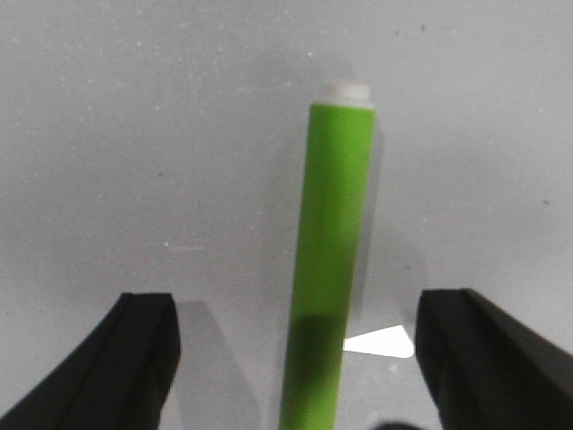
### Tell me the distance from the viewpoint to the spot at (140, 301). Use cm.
The spot at (140, 301) sits about 10.3 centimetres away.

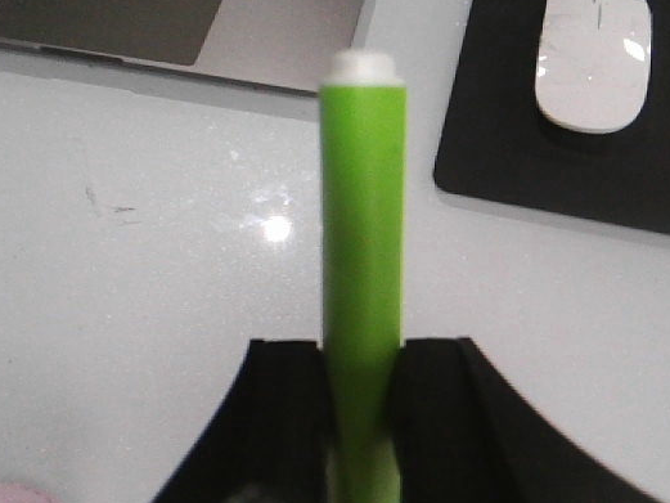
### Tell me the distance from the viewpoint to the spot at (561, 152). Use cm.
The spot at (561, 152) sits about 33.0 centimetres away.

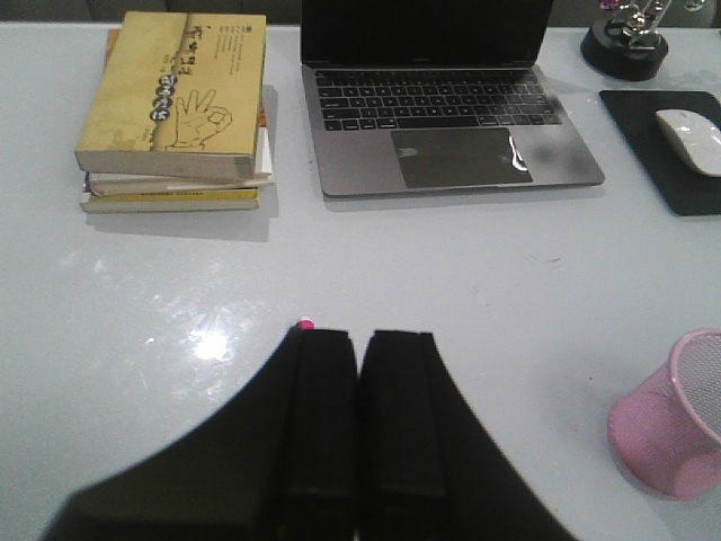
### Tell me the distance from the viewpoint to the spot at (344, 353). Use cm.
The spot at (344, 353) sits about 10.5 centimetres away.

